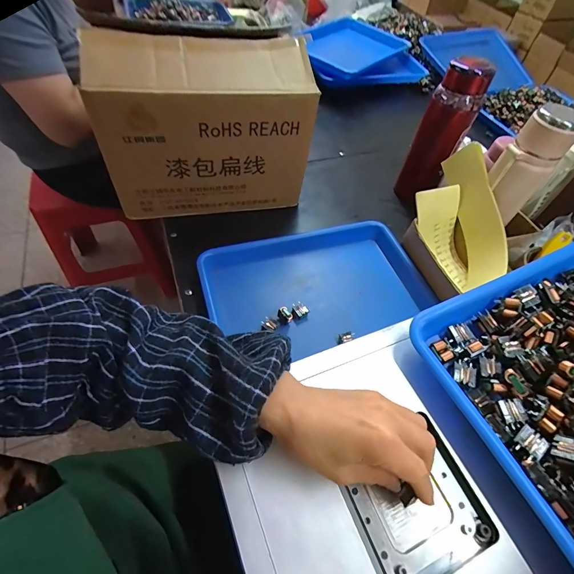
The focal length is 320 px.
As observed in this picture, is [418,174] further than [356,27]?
No

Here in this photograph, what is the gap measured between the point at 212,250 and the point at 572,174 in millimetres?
574

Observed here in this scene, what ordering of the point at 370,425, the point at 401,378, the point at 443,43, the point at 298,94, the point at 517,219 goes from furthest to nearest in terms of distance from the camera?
the point at 443,43 > the point at 517,219 > the point at 298,94 > the point at 401,378 > the point at 370,425

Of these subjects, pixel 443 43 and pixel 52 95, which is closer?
pixel 52 95

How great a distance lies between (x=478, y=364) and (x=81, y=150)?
807mm

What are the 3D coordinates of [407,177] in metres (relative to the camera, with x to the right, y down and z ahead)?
(0.239, -0.219, 0.643)

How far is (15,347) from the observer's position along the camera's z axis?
0.650ft

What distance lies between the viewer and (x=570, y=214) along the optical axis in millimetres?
513

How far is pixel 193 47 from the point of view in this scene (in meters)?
0.445

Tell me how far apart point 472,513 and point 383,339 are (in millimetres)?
149

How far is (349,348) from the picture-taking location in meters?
0.308

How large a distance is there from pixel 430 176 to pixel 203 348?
1.852 ft

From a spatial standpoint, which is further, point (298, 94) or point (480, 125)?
point (480, 125)

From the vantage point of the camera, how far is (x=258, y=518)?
0.222 metres

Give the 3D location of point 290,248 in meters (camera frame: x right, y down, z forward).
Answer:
(0.005, -0.064, 0.535)

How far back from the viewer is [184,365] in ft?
0.769

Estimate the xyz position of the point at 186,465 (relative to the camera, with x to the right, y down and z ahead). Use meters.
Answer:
(-0.145, 0.257, 0.467)

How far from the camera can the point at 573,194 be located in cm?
49.5

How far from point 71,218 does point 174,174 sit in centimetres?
59.9

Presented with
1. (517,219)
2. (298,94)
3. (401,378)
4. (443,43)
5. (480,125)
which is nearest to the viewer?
(401,378)

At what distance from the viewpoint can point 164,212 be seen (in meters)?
0.564

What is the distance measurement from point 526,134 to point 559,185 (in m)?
0.155

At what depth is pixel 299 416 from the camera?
0.219 meters
